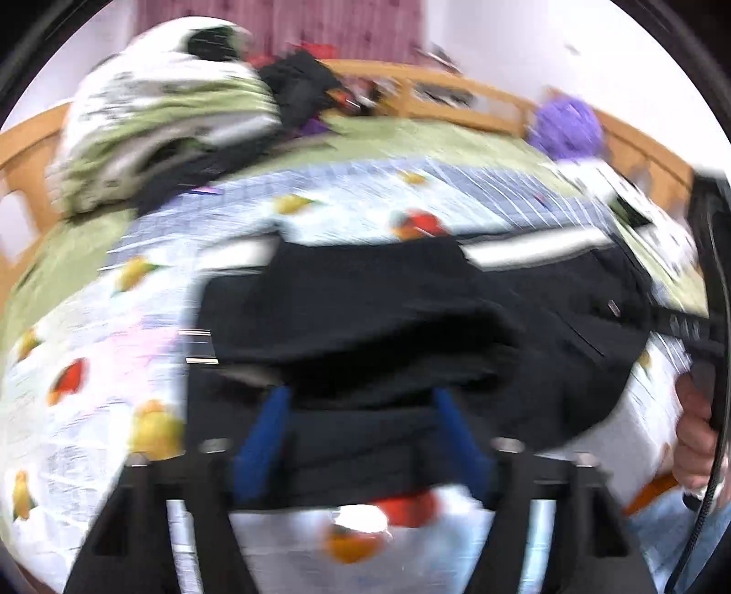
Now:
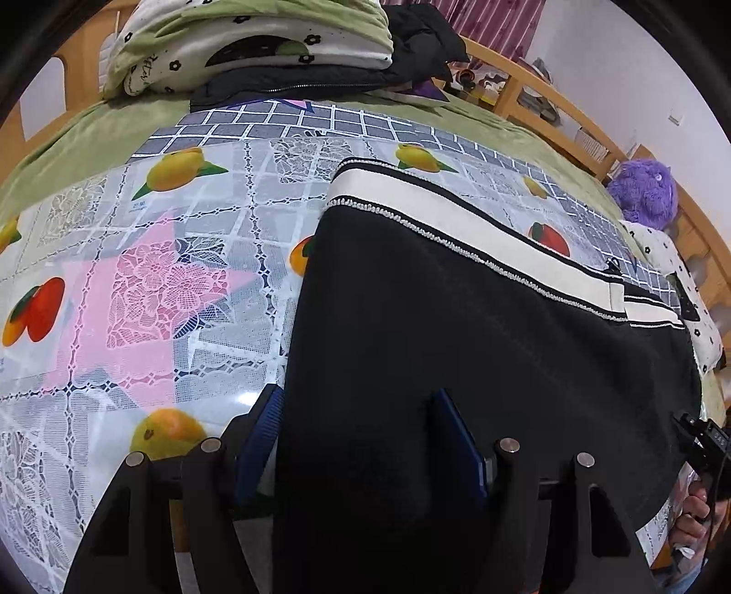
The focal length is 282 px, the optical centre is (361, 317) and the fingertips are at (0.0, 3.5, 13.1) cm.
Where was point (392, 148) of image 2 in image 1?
[269, 205]
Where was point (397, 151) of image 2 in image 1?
[272, 205]
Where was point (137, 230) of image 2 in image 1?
[118, 319]
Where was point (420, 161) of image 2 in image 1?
[290, 207]
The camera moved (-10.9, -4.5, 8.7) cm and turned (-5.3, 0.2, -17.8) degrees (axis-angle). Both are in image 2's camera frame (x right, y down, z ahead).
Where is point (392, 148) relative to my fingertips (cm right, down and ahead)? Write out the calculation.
Same point in image 1: (269, 205)
Lens distortion: too large to triangulate
Depth: about 26.6 cm
Right of the camera: about 3.3 cm
Down from the camera: about -18.4 cm
From the fingertips = (right, down, depth) - fingertips = (3.3, -18.4, 26.6) - (0.0, 3.5, 13.1) = (3.3, -21.9, 13.5) cm
If I closed now, would that point be between the fingertips? no
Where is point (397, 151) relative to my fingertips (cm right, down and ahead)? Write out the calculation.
Same point in image 1: (272, 205)
Lens distortion: too large to triangulate
Depth: about 26.5 cm
Right of the camera: about 3.9 cm
Down from the camera: about -18.0 cm
From the fingertips = (right, down, depth) - fingertips = (3.9, -18.0, 26.5) - (0.0, 3.5, 13.1) = (3.9, -21.5, 13.4) cm
If I closed now, would that point be between the fingertips? no
